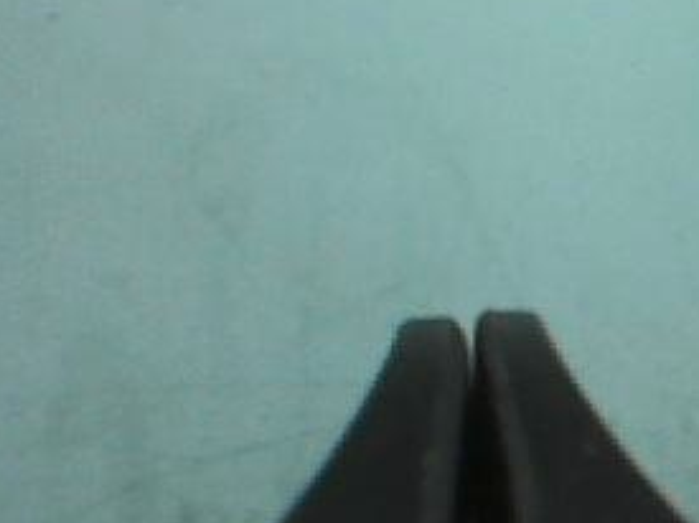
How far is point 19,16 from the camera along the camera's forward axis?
0.350m

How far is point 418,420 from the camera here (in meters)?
0.098

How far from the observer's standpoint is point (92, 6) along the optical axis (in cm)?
36.2

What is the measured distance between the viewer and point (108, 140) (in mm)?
354

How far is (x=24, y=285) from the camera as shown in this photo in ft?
1.088

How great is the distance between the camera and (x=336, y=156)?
39.1 cm

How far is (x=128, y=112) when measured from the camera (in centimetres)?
35.9

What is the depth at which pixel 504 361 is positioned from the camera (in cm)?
10.7

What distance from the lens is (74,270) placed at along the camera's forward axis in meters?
0.339

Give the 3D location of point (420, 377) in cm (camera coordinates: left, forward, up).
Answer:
(-0.6, 10.6, -0.9)
